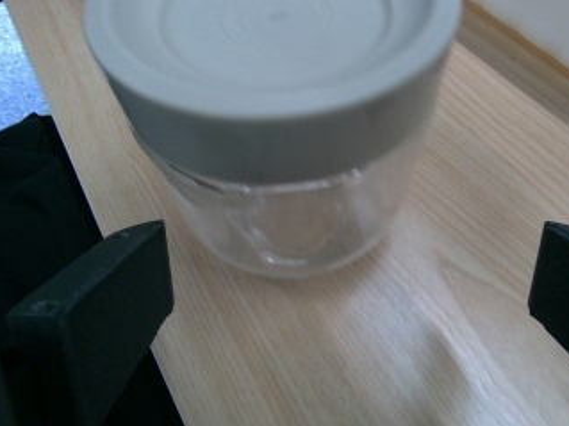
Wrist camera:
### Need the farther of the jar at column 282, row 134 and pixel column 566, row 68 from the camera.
Pixel column 566, row 68

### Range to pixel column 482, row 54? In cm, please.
19.3 centimeters

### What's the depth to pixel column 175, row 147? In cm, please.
7.6 centimeters

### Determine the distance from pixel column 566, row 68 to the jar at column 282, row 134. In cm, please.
19.3 centimeters

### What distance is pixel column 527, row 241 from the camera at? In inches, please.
5.5 inches

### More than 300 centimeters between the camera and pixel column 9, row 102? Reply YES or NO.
NO

